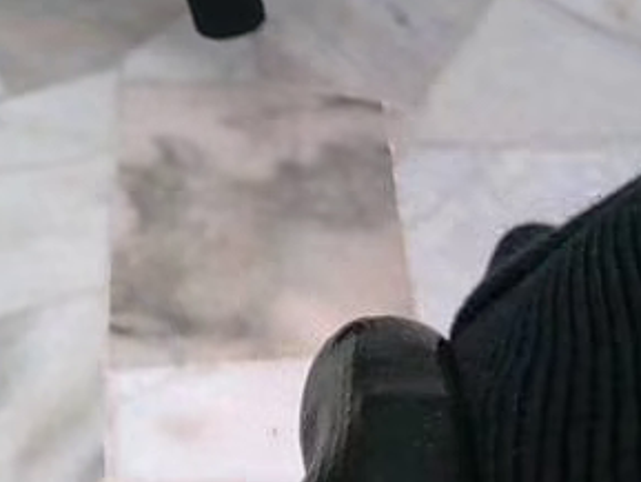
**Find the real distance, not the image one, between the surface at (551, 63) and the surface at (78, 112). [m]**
0.491 m

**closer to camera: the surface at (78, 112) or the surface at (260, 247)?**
The surface at (260, 247)

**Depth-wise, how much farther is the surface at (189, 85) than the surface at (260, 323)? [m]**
0.145 m

